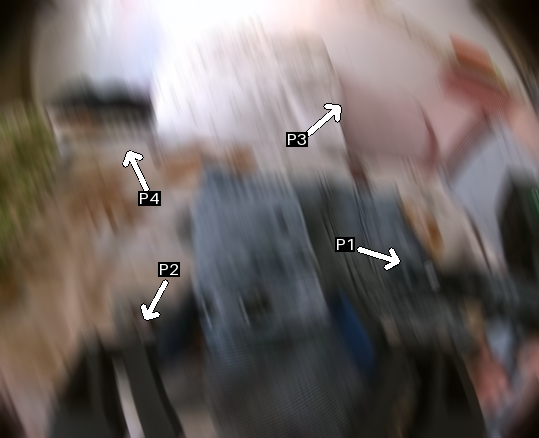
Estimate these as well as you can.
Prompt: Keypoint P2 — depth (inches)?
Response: 5.3

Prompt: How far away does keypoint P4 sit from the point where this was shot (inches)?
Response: 11.7

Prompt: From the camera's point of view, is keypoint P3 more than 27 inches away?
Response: Nope

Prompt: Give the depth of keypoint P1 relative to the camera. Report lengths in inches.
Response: 5.2

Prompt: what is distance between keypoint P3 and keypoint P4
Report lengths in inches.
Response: 17.1

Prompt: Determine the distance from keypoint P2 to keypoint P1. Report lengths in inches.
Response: 7.8

